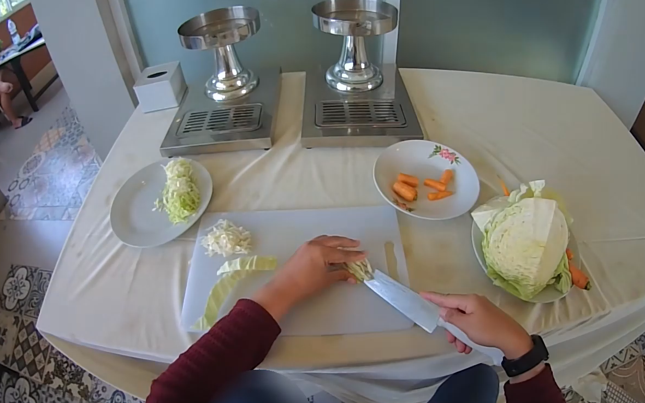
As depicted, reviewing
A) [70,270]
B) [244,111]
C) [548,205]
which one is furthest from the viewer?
[244,111]

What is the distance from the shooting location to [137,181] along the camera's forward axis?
2.049ft

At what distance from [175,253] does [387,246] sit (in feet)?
1.20

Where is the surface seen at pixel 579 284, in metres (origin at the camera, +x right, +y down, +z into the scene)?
(0.432, 0.141, 0.430)

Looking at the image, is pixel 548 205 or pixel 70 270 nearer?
pixel 548 205

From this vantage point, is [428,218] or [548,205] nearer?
[548,205]

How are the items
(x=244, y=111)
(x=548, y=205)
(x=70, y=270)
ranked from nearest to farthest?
(x=548, y=205)
(x=70, y=270)
(x=244, y=111)

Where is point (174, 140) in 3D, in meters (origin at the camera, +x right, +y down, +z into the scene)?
(-0.333, -0.136, 0.698)

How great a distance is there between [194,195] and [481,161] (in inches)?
23.81

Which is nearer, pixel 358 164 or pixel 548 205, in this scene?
pixel 548 205

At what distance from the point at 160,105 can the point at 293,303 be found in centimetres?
69.6

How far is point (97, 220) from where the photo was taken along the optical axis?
610 millimetres

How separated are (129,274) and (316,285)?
0.34 metres

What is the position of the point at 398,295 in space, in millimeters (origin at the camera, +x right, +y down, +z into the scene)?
(111, 139, 472)

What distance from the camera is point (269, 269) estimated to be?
501 mm

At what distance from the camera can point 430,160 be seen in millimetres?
651

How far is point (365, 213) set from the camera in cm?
59.8

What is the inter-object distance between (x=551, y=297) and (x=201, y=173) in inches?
27.25

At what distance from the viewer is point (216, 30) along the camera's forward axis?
0.72 metres

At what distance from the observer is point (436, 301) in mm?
430

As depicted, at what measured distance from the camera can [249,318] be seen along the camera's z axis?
0.40 m

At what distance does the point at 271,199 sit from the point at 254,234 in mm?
86

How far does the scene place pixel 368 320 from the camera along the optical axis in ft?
1.52
